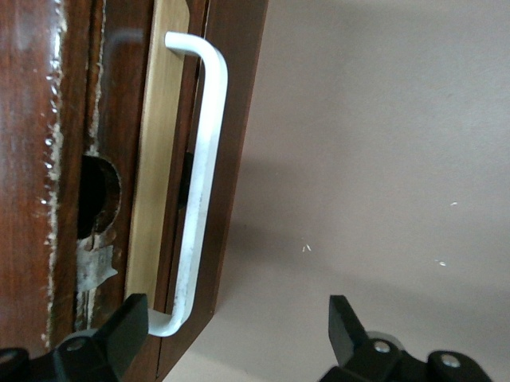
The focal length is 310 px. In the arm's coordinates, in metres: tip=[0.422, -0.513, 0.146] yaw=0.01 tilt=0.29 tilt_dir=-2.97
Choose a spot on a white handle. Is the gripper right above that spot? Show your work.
White handle: pixel (163, 325)
Spot straight below the gripper: (290, 235)
Error right in the picture ≈ -0.047 m
Error up in the picture ≈ -0.017 m
Picture right, in the arm's axes = (cos(yaw), sin(yaw)) = (cos(0.01), sin(0.01)) = (1.000, 0.010)
Picture up, in the arm's axes = (-sin(yaw), cos(yaw)) = (-0.010, 1.000)
Move = error right * picture right + error up * picture up = -0.047 * (1.000, 0.010) + (-0.017) * (-0.010, 1.000) = (-0.047, -0.017) m
New position = tip + move = (0.422, -0.513) + (-0.047, -0.017) = (0.375, -0.530) m
Distance to move = sqrt((-0.047)^2 + (-0.017)^2) = 0.050 m
Lined up (within 0.02 m)? 0.050 >= 0.02, so no
